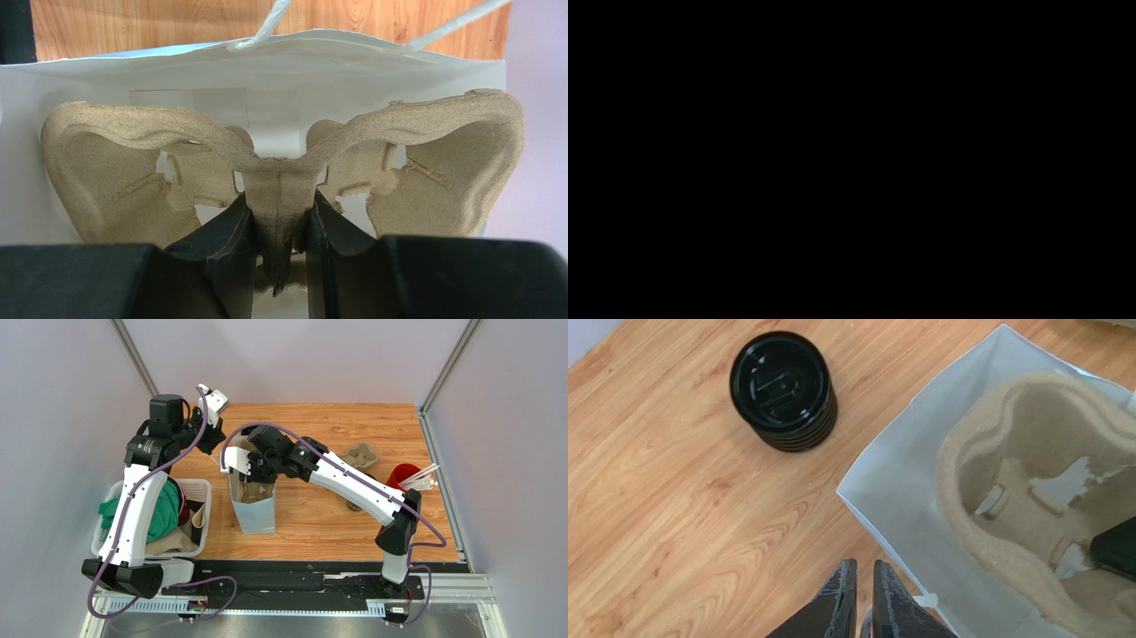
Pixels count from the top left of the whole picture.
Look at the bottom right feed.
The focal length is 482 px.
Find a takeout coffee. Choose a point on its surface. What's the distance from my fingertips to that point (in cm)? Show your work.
Where the fingertips would meet: at (864, 576), depth ≈ 14.9 cm
Takeout coffee: at (783, 391), depth ≈ 43.8 cm
Ahead = object depth - fingertip depth = 43.8 - 14.9 = 28.9 cm
Right of the fingertips ≈ -7.5 cm
Down from the fingertips ≈ -13.2 cm
Distance = √(ahead² + right² + down²) = √(28.9² + (-7.5)² + (-13.2)²) = 32.6 cm
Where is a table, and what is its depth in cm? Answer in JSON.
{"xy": [664, 532], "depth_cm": 51.2}
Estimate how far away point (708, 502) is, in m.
0.51
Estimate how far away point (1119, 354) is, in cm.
48.1
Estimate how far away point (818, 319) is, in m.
0.53
